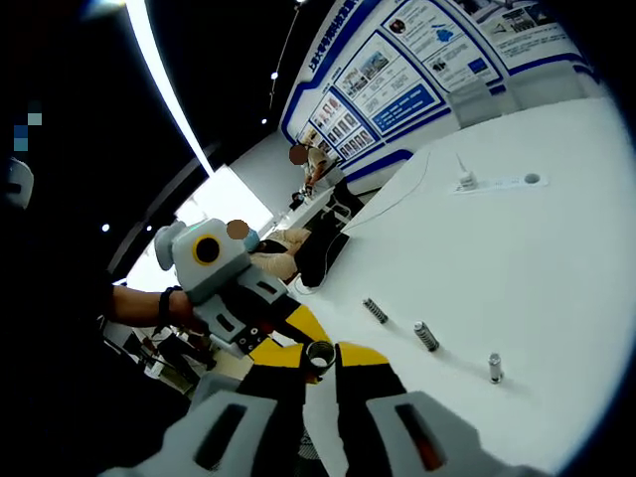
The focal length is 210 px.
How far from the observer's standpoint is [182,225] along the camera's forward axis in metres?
0.188

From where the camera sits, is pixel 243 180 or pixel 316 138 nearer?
pixel 316 138

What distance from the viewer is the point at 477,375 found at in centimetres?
14.4

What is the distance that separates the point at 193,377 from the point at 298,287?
278.3 centimetres

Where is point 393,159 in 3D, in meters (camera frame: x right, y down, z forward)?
(1.042, -1.275, 2.770)

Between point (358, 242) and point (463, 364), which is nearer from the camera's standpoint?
point (463, 364)

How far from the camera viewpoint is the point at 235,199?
432.6 cm

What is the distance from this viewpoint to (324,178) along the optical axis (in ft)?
8.228

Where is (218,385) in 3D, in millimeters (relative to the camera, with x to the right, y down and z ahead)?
(-177, 236, 265)

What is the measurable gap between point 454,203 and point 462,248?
0.167 meters

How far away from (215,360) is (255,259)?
3065 millimetres

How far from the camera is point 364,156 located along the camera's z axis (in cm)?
319.3

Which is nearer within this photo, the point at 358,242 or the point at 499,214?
the point at 499,214

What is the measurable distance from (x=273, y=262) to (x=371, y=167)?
2875 mm

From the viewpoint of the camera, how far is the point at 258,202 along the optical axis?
176.58 inches

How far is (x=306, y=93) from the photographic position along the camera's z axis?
9.191 ft

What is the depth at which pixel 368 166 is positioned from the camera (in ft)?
10.958

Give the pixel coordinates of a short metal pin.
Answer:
(494,367)
